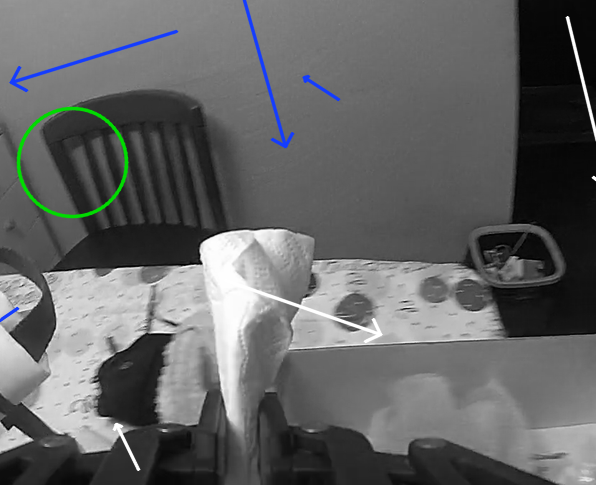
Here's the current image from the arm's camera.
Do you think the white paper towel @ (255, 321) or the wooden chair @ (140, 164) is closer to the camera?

I'd say the white paper towel.

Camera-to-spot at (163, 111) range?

Roughly 1.143 m.

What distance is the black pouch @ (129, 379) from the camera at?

Depth: 0.481 m.

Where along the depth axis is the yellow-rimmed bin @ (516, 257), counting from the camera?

It's roughly 1.320 m from the lens.

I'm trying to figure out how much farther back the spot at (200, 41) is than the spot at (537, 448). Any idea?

It's 0.745 m deeper.

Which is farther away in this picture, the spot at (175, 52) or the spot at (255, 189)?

Farther: the spot at (255, 189)

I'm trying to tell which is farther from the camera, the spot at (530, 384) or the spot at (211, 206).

The spot at (211, 206) sits farther back.

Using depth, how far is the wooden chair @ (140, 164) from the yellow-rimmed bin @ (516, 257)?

My estimate is 0.992 m.

